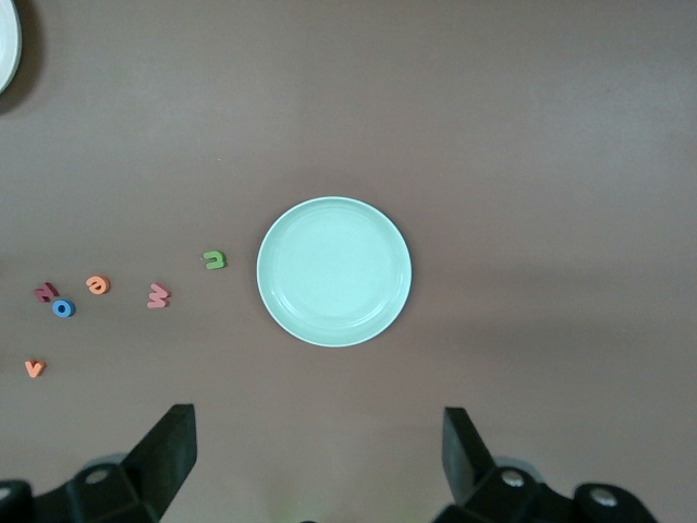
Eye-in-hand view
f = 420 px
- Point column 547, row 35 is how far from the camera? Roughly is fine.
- approx. 50 cm
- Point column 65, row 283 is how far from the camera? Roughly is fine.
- approx. 58 cm
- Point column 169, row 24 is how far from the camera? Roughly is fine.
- approx. 51 cm
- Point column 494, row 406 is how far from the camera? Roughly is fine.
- approx. 60 cm
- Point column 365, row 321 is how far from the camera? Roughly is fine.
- approx. 57 cm
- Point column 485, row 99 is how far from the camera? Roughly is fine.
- approx. 52 cm
